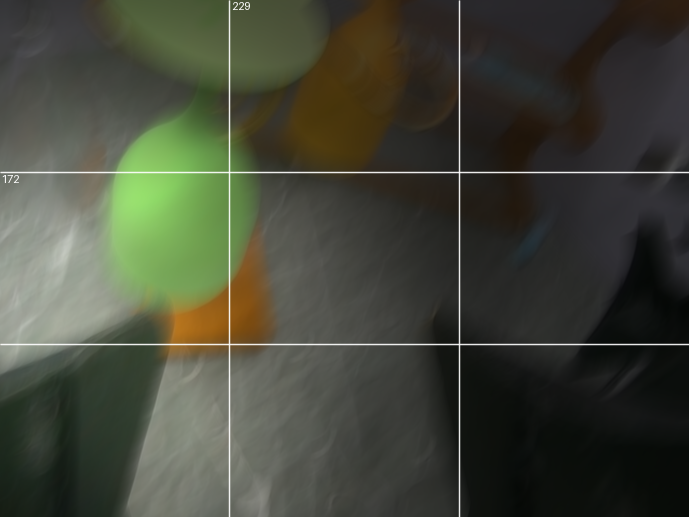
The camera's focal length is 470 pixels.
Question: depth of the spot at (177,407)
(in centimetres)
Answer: 40.0 cm

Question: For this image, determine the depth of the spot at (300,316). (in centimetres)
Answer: 49.3 cm

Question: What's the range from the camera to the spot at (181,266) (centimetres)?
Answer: 23.6 cm

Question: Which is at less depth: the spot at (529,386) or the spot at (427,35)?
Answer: The spot at (529,386)

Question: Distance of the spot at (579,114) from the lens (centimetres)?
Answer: 62.1 cm

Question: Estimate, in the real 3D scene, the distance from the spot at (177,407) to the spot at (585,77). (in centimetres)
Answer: 64.5 cm

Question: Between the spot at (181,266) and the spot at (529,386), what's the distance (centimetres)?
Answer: 19.1 cm

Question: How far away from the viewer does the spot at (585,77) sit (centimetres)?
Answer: 63.8 cm

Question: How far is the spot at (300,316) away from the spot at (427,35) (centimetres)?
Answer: 39.3 cm

